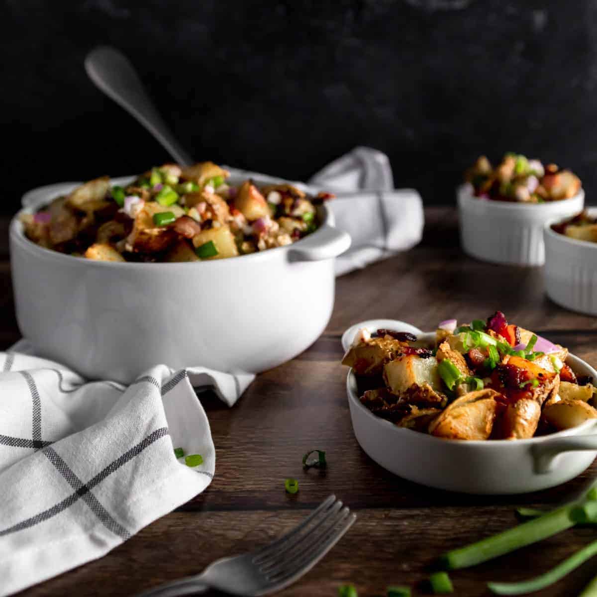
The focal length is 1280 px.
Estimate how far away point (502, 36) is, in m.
1.07
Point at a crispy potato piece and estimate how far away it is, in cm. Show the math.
Location: (467, 417)
Endpoints: (432, 435), (499, 394)
Span in pixels = sqrt((499 - 432)^2 + (435 - 394)^2) = 79 px
Actual span: about 3.8 cm
Depth = focal length * actual span / span in pixels = 1280 * 3.8 / 79 = 61.6 cm
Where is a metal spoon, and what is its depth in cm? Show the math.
Location: (131, 96)
Endpoints: (93, 49), (188, 164)
Span in pixels = sqrt((188 - 93)^2 + (164 - 49)^2) = 149 px
Actual span: about 11.3 cm
Depth = focal length * actual span / span in pixels = 1280 * 11.3 / 149 = 97.1 cm
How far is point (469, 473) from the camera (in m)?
0.62
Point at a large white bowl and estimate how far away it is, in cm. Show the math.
Location: (172, 302)
Endpoints: (17, 304), (332, 299)
Span in pixels = sqrt((332 - 17)^2 + (304 - 299)^2) = 315 px
Actual span: about 18.0 cm
Depth = focal length * actual span / span in pixels = 1280 * 18.0 / 315 = 73.1 cm
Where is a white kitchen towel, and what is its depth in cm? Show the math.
Location: (370, 208)
Endpoints: (347, 154), (391, 255)
Span in pixels = sqrt((391 - 347)^2 + (255 - 154)^2) = 110 px
Actual span: about 8.5 cm
Depth = focal length * actual span / span in pixels = 1280 * 8.5 / 110 = 98.9 cm
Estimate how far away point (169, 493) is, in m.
0.63
